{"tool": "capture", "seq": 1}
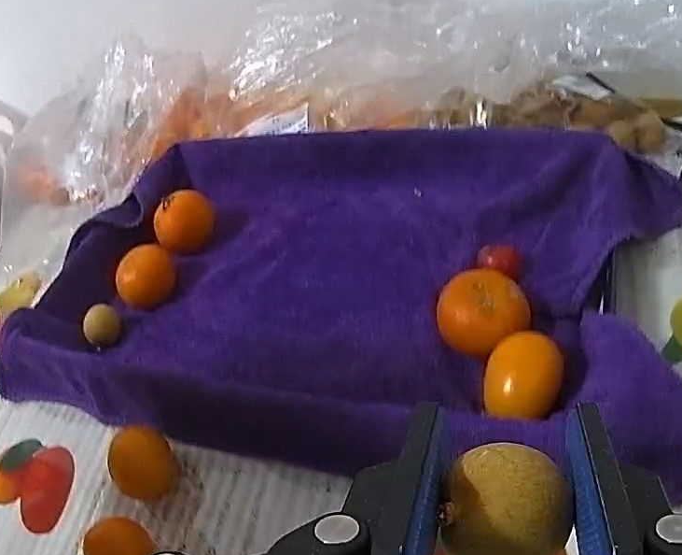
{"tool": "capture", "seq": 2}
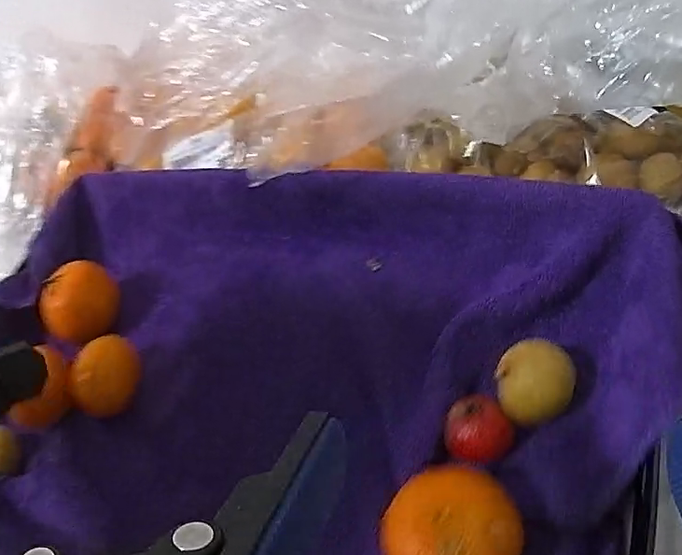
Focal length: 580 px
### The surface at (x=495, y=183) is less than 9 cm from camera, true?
No

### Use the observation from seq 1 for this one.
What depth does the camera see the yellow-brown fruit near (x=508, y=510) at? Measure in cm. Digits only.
9.2

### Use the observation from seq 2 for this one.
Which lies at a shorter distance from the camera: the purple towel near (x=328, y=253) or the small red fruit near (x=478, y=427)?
small red fruit

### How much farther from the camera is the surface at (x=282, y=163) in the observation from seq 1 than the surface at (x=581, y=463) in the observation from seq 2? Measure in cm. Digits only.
24.2

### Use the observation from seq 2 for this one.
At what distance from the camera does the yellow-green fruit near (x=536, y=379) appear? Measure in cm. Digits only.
17.3

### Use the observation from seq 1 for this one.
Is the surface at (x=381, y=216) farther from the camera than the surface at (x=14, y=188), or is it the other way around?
surface at (x=14, y=188)

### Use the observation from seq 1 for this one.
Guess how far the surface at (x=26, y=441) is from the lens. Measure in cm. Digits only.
30.2

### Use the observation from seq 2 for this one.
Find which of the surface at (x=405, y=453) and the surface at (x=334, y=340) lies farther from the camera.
surface at (x=334, y=340)

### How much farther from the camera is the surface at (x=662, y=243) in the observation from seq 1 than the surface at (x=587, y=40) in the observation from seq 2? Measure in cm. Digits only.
9.7

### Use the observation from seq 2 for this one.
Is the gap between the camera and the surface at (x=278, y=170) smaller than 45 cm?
Yes

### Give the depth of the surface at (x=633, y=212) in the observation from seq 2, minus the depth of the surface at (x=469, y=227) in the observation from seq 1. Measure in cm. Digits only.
-11.6

